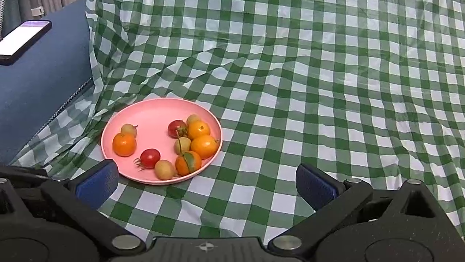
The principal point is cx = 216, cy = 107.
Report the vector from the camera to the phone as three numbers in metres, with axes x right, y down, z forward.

(-0.355, -0.109, 0.417)

